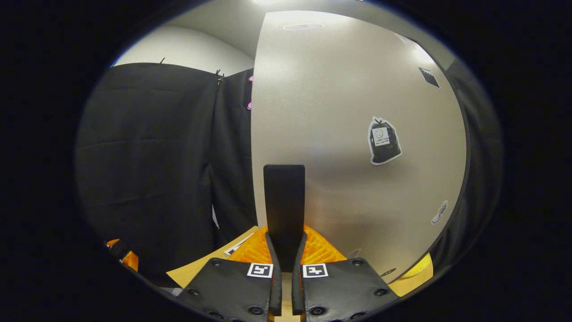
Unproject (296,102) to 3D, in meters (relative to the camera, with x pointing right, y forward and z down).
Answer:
(0.011, 0.153, -0.083)

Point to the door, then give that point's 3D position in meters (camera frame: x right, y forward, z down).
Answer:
[357, 111], at (0.079, 0.133, -0.066)

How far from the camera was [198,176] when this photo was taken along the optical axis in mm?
752

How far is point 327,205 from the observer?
150 millimetres

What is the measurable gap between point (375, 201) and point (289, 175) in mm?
107

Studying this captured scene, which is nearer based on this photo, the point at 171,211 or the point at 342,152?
the point at 342,152

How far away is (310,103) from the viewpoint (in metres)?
0.149

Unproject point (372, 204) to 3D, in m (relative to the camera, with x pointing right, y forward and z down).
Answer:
(0.098, 0.135, 0.052)

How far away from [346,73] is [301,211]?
18.6 centimetres

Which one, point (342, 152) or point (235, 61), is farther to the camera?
point (235, 61)

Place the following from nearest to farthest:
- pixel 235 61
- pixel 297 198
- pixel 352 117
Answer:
1. pixel 297 198
2. pixel 352 117
3. pixel 235 61

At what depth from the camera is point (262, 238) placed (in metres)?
0.111

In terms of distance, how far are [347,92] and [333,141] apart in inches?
2.72

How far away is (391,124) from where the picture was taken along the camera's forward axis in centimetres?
12.2

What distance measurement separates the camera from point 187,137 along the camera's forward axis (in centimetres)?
69.2

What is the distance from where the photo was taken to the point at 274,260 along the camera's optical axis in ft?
0.251

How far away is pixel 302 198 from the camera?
11.4cm

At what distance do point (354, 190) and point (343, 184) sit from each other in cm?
1.5
